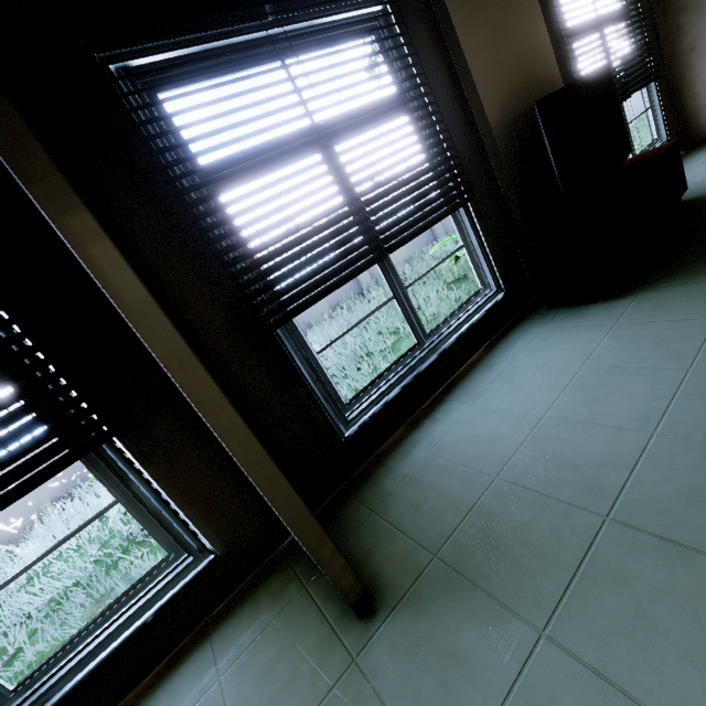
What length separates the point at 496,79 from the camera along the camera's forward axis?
9.80 ft

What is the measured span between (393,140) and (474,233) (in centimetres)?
100

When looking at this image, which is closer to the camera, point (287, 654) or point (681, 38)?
point (287, 654)

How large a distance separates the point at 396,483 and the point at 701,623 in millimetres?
1342

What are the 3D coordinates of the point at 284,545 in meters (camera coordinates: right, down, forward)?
(-0.42, 1.18, 2.16)

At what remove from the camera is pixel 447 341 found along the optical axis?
2.84m

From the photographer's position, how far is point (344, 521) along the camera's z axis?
6.81 feet

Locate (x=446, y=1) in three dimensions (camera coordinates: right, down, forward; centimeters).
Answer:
(71, -268, 269)

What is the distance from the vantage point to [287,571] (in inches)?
77.0

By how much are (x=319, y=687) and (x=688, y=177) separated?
6.03 m

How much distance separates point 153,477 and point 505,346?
2.61m

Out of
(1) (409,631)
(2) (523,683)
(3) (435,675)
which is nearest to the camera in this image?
(2) (523,683)

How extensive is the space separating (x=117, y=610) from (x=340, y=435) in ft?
4.73

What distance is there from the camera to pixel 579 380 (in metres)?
2.11

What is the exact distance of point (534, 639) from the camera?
1.15m

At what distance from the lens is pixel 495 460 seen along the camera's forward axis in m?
1.89

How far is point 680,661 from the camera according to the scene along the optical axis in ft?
3.13

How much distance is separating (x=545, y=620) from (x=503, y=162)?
321cm

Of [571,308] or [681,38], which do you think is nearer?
[571,308]

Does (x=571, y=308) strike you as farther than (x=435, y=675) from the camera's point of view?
Yes

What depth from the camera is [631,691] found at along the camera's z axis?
953 millimetres

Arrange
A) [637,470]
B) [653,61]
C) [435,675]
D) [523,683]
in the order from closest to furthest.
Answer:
[523,683], [435,675], [637,470], [653,61]

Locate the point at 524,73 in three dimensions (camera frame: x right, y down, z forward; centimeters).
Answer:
(154, -252, 318)
